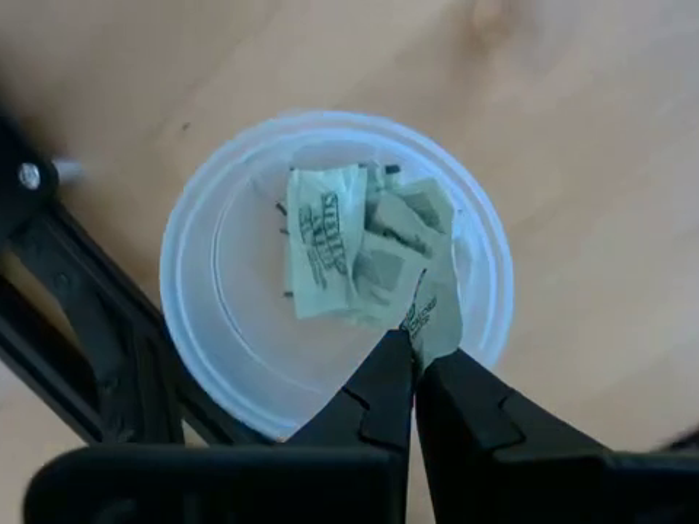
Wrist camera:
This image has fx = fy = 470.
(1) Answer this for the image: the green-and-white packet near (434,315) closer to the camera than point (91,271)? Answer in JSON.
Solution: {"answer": true}
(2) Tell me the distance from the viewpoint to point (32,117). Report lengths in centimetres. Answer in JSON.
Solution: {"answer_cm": 22.1}
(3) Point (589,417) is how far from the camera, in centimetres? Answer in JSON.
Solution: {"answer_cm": 24.3}
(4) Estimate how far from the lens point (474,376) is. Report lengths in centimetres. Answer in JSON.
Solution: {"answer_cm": 7.8}
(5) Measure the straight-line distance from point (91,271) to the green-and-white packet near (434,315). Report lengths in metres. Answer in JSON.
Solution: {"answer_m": 0.184}
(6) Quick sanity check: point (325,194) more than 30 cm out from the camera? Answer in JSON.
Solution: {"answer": false}
